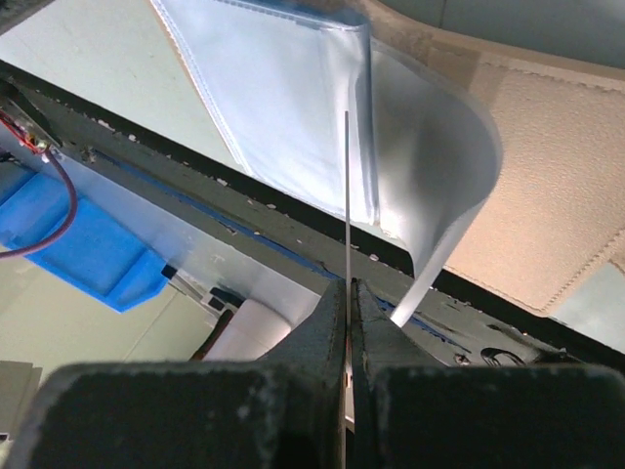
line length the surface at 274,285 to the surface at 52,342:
1437 mm
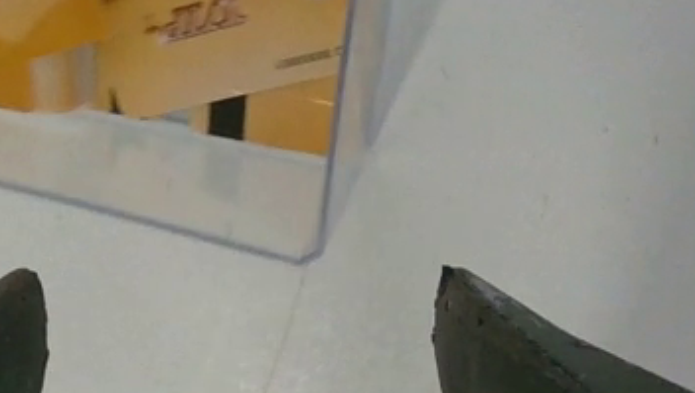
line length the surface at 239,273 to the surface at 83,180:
67 mm
